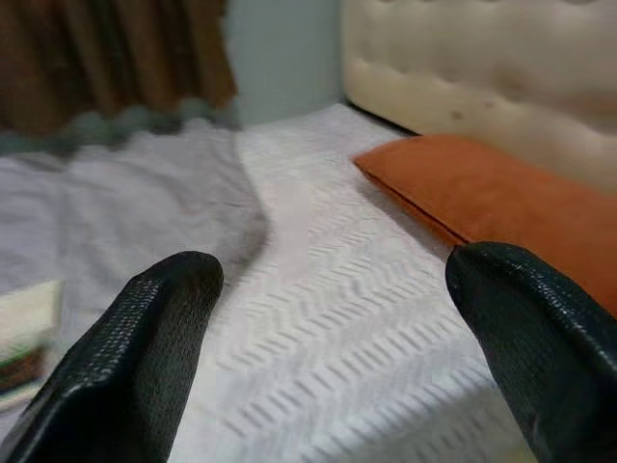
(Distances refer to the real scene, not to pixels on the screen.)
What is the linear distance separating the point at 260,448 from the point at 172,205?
1.658 ft

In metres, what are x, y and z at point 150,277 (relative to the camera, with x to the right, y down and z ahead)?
(-0.032, 0.009, 0.078)

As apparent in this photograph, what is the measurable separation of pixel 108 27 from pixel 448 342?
0.967 metres

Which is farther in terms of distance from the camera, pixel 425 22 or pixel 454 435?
pixel 425 22

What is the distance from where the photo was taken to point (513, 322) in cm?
7.5

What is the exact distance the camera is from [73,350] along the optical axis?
2.45 inches

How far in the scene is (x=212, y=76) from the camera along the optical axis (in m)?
0.966

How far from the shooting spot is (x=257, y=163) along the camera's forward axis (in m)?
0.928

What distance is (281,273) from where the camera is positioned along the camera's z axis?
594mm

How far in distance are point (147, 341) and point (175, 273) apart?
1.9 centimetres

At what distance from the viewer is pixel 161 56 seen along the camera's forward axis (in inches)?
36.26

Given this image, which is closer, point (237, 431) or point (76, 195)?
point (237, 431)

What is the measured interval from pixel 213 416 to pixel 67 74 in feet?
2.909

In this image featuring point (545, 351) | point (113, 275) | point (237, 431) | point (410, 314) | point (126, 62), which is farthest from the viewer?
point (126, 62)

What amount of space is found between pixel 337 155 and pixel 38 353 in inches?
26.82

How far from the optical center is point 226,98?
1.009m

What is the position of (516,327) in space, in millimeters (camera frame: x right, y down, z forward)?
(39, 18, 74)

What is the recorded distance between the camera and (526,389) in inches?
2.85

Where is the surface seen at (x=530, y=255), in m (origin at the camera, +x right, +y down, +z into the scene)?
(0.045, 0.005, 0.080)

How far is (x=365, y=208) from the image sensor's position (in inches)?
28.47

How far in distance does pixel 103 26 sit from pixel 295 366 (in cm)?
88.5

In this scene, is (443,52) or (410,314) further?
(443,52)

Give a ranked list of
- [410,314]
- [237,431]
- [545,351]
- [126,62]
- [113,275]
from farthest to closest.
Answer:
1. [126,62]
2. [113,275]
3. [410,314]
4. [237,431]
5. [545,351]
